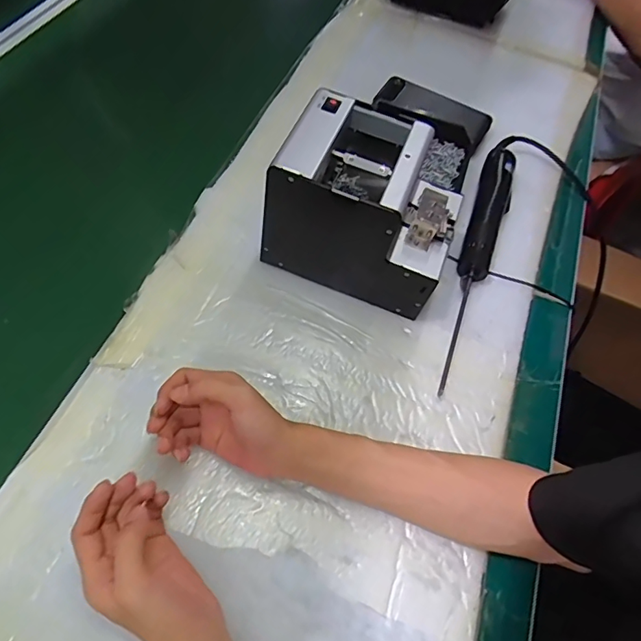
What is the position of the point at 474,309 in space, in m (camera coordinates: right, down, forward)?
(0.166, -0.012, 0.549)

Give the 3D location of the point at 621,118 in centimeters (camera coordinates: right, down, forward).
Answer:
(64.5, -43.4, 109.3)

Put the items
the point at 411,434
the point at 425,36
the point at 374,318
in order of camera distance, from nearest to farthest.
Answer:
the point at 411,434 < the point at 374,318 < the point at 425,36

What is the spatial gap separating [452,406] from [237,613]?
10.22 inches

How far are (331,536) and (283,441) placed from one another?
0.097 m

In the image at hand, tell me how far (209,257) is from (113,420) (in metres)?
0.199

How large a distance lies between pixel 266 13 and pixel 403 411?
4.971 ft

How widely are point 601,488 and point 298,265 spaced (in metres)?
0.326

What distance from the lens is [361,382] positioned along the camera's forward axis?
1.605ft

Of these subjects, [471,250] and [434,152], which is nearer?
[471,250]

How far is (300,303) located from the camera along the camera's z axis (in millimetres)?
525

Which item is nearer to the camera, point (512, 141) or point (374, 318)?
point (374, 318)

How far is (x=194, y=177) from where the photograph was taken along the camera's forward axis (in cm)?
192.4

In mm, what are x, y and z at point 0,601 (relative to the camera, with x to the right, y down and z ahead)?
(-233, 204, 355)

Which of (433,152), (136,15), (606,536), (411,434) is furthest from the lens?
(136,15)

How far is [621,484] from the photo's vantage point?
1.127 ft

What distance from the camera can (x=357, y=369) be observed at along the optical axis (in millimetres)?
496

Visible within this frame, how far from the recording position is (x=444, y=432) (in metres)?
0.474

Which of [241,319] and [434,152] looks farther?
[434,152]

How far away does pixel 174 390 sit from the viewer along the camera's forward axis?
1.266 ft

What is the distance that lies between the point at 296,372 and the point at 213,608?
210 mm

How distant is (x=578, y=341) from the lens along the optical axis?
1.099 m

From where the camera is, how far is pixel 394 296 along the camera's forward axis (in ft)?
1.687
